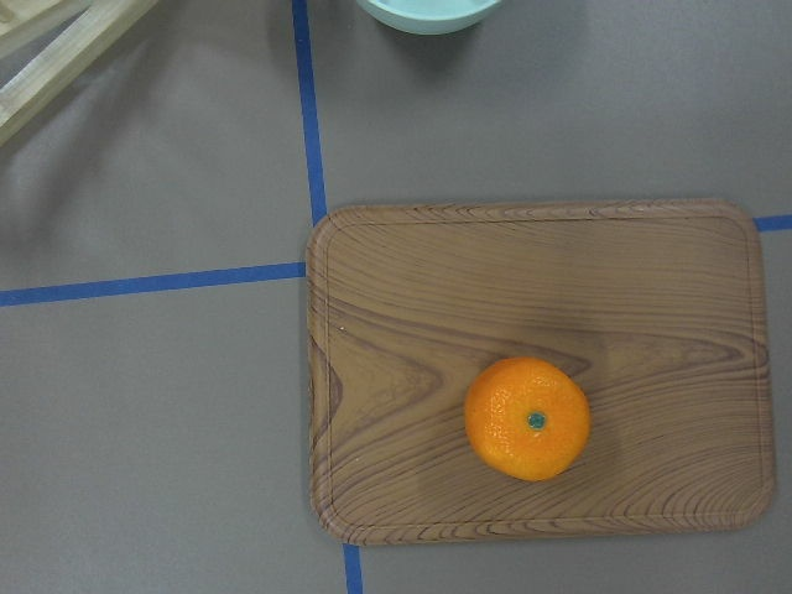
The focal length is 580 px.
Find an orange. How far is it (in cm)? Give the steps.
Position in the image: (526, 413)
Edge pixels: (481, 373), (571, 463)
Span in pixels = √((571 − 481)² + (463 − 373)²) = 127 px
Actual span ≈ 7.1 cm
Depth = focal length × actual span ÷ span in pixels = 580 × 7.1 ÷ 127 = 32.4 cm
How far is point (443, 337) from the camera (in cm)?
37.7
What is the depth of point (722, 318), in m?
0.384
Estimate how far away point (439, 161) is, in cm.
39.2
